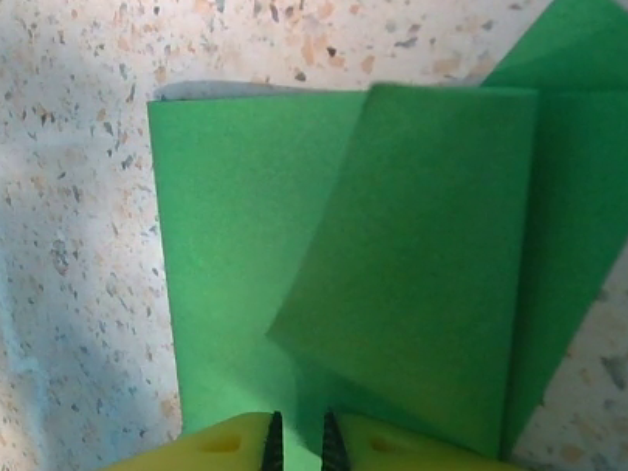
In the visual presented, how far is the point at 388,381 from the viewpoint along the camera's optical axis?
84mm

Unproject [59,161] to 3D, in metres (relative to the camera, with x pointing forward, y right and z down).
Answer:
(0.131, -0.056, -0.016)

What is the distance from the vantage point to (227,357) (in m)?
0.11

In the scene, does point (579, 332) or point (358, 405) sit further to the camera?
point (358, 405)

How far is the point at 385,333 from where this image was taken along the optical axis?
8.2 cm

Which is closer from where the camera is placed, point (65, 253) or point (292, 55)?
point (292, 55)

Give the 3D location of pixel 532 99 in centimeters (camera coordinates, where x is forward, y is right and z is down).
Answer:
(6.3, 2.3, -1.4)

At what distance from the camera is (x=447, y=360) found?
7.7cm

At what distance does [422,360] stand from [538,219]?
25 mm

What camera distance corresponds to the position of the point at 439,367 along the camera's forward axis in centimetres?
7.8

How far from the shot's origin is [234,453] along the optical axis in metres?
0.08

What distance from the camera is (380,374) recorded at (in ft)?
0.28

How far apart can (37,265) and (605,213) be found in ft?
0.43

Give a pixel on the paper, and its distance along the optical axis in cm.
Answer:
(389, 226), 7.8 cm

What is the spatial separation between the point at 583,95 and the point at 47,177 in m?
0.12

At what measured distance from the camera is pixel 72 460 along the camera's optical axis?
162 mm

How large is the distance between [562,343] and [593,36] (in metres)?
0.03

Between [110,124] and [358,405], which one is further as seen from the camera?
[110,124]
